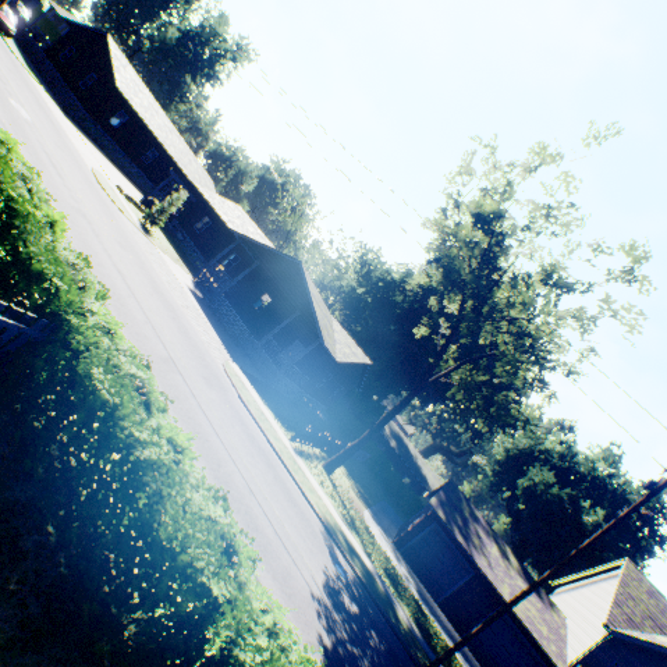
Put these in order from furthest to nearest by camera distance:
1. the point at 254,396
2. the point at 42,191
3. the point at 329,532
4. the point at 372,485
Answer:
the point at 372,485 → the point at 254,396 → the point at 329,532 → the point at 42,191

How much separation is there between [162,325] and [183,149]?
1546 inches

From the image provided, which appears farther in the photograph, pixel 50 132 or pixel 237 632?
pixel 50 132

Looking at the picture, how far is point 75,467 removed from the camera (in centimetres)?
529

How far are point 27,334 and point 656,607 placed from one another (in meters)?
37.0

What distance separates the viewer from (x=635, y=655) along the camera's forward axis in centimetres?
2526

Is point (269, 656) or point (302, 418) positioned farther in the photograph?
point (302, 418)

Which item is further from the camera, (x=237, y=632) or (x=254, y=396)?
(x=254, y=396)

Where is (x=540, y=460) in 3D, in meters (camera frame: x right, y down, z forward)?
(27.51, 16.95, 62.12)

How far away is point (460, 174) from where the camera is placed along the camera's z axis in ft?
84.0

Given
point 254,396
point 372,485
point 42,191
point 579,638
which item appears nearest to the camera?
point 42,191

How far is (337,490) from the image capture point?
24.6 meters

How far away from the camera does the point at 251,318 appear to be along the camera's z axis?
35.4 metres

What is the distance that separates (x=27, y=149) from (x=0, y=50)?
1732 centimetres

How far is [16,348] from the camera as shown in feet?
19.8

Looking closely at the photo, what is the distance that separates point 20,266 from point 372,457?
47730 mm

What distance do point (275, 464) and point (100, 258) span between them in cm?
988

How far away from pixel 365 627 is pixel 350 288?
2023 inches

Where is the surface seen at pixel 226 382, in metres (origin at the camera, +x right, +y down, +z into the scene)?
(-4.68, 2.11, 18.99)

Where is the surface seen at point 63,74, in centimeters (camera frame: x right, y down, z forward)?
(-2420, -2315, 3786)

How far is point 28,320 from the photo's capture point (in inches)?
229

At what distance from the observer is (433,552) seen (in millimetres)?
28355

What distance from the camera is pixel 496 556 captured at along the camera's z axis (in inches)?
1159
